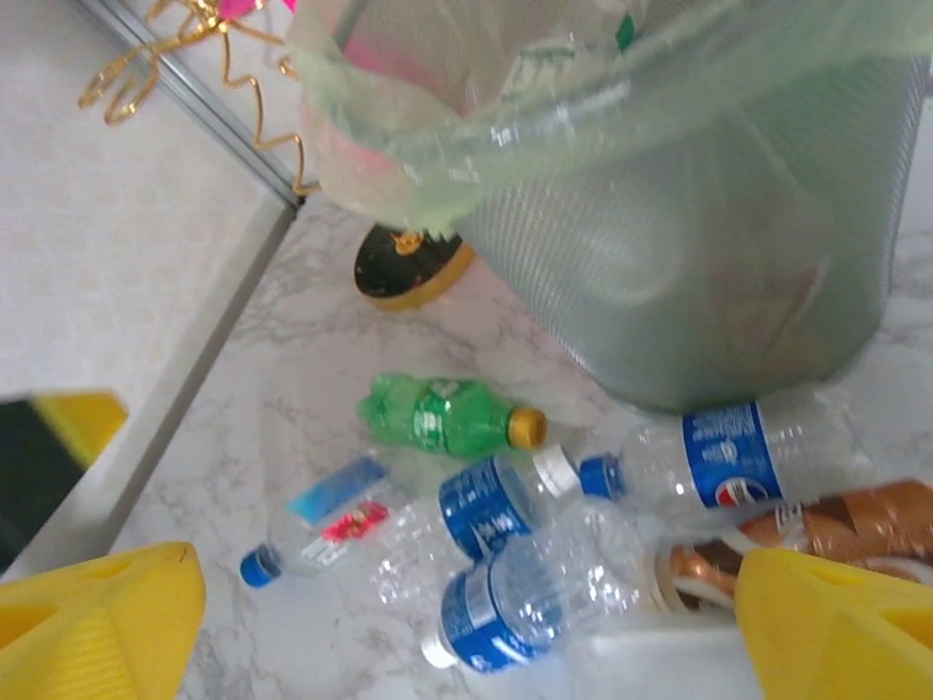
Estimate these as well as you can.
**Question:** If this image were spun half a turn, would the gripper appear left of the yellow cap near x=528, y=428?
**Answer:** No.

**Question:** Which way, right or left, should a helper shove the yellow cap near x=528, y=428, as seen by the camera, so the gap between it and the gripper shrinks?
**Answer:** Left.

